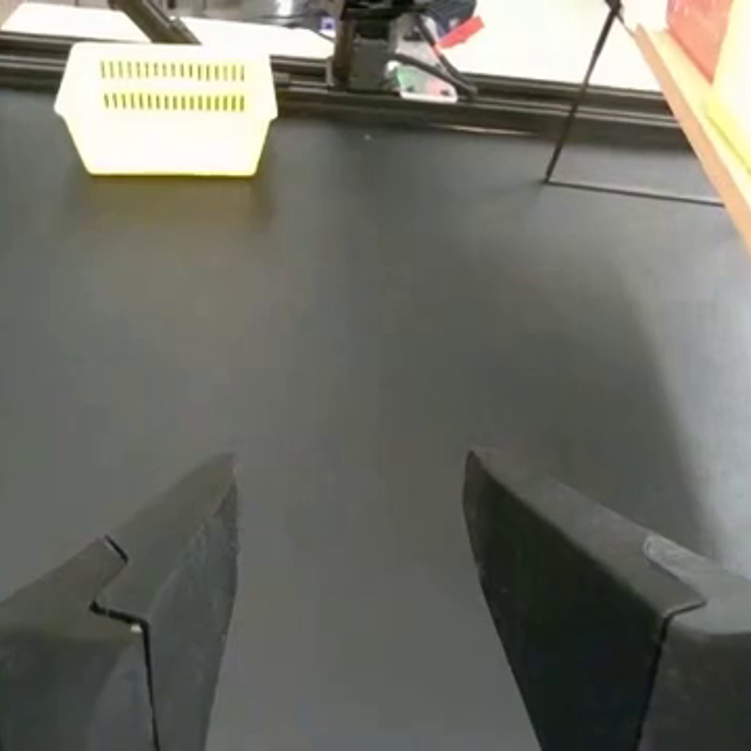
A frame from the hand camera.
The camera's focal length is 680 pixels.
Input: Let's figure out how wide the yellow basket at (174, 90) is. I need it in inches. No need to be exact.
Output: Just about 6 in.
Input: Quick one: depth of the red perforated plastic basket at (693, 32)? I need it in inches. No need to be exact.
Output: The red perforated plastic basket at (693, 32) sits about 15 in away.
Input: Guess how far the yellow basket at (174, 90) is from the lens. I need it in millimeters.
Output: It's about 565 mm away.
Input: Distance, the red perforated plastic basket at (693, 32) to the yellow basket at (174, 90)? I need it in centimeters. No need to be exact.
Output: Around 38 cm, point to point.
